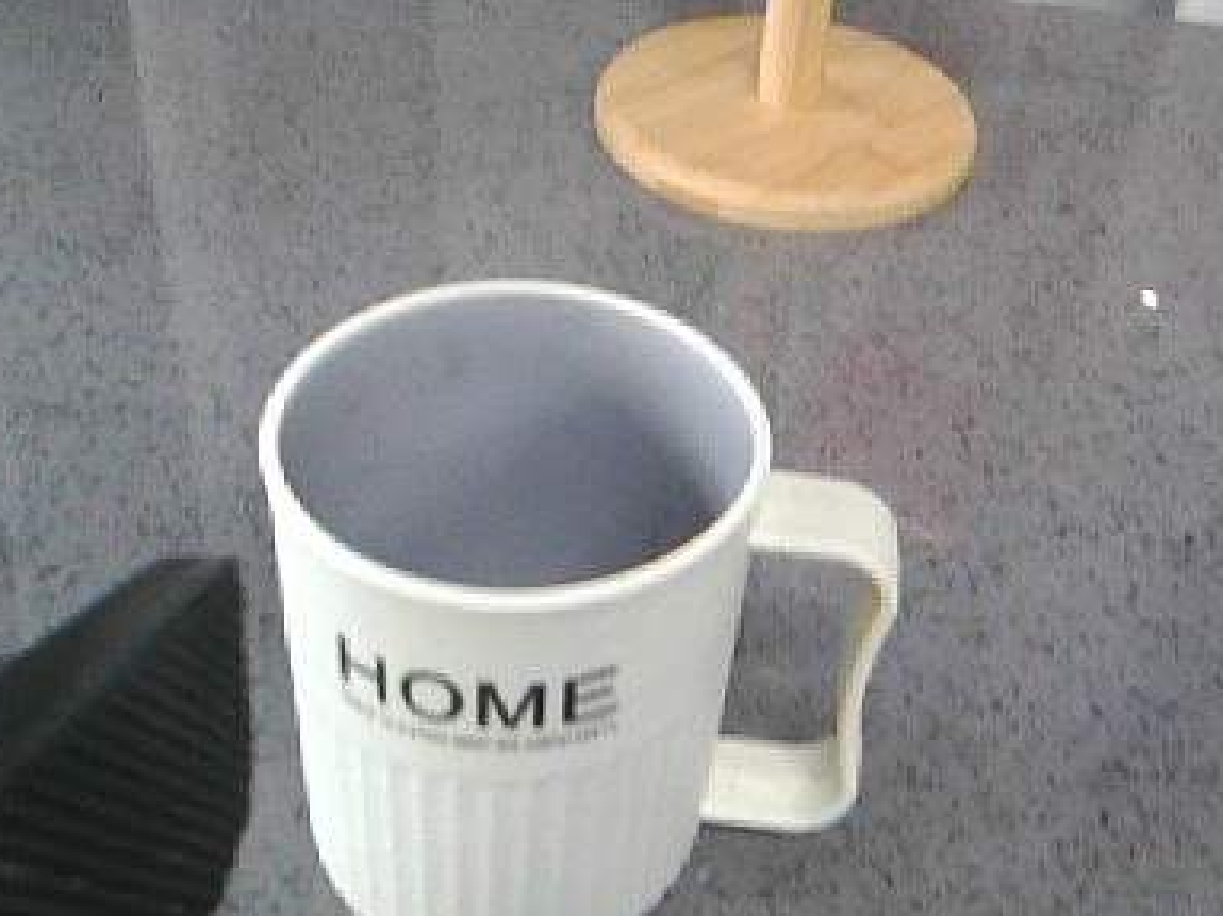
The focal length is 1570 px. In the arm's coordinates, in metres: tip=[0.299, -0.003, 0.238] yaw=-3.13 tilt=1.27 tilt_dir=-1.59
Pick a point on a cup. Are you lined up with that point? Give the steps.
Cup: pixel (531, 601)
Spot straight below the gripper: below the image
Gap right in the image ~ -0.030 m
Gap up in the image ~ 0.080 m
Image right, in the arm's axes = (cos(yaw), sin(yaw)) = (cos(-3.13), sin(-3.13)) = (-1.000, -0.012)
Image up, in the arm's axes = (-sin(yaw), cos(yaw)) = (0.012, -1.000)
Move = gap right * image right + gap up * image up = -0.030 * (-1.000, -0.012) + 0.080 * (0.012, -1.000) = (0.031, -0.080) m
Goal = tip + move = (0.299, -0.003) + (0.031, -0.080) = (0.330, -0.083) m
Length of the move = sqrt(0.031**2 + (-0.080)**2) = 0.086 m
Lined up (within 0.02 m)? 0.086 >= 0.02, so no
